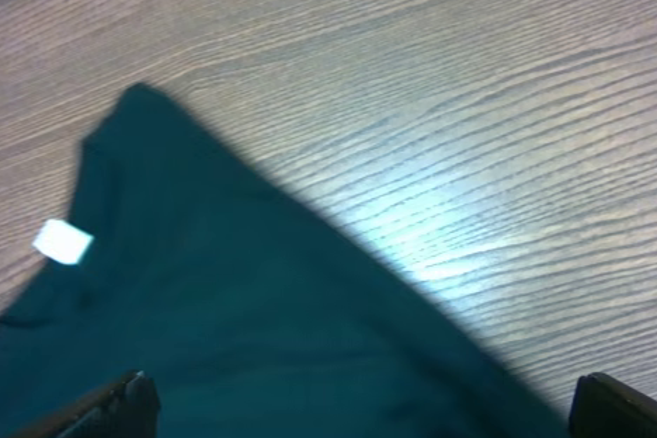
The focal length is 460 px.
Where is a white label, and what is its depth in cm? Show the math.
Location: (63, 243)
Edges: (53, 259), (71, 224)
Size in pixels = √((71 - 53)² + (259 - 224)²) = 39 px
Real size ≈ 3.3 cm
Depth = focal length × real size / size in pixels = 460 × 3.3 / 39 = 38.9 cm
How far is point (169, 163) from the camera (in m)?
0.386
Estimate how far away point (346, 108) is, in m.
0.370
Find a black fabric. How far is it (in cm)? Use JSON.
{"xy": [329, 386], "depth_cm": 33.2}
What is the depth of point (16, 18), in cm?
44.2
